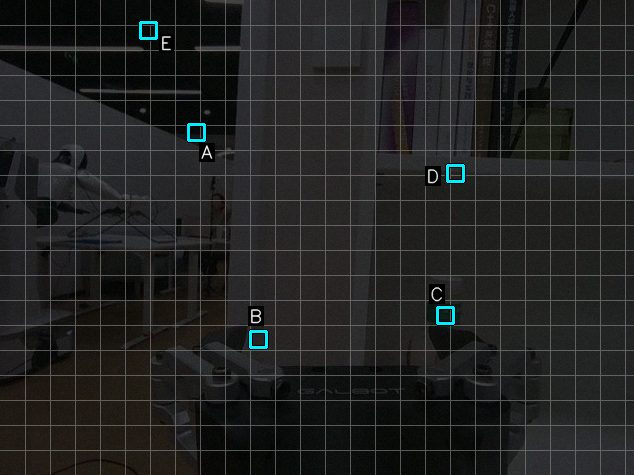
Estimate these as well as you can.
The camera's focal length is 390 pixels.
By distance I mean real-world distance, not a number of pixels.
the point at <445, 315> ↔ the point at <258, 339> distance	0.402 m
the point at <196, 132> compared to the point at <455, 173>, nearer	the point at <455, 173>
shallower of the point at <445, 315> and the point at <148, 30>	the point at <445, 315>
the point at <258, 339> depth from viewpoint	0.748 m
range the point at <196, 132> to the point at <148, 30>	1.599 m
